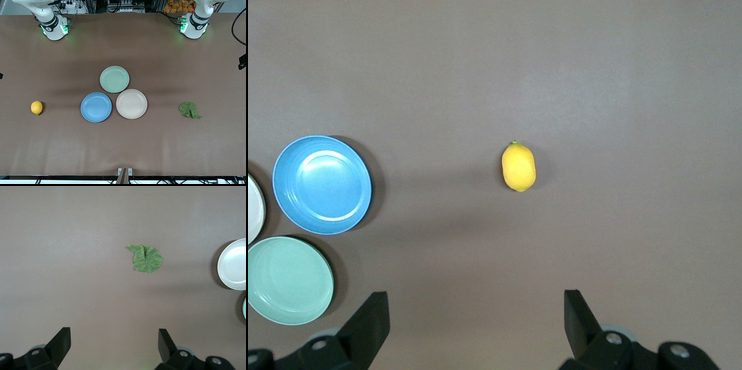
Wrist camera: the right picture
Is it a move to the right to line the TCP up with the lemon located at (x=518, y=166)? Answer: Yes
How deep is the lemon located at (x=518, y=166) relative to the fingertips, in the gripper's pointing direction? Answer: 37 centimeters
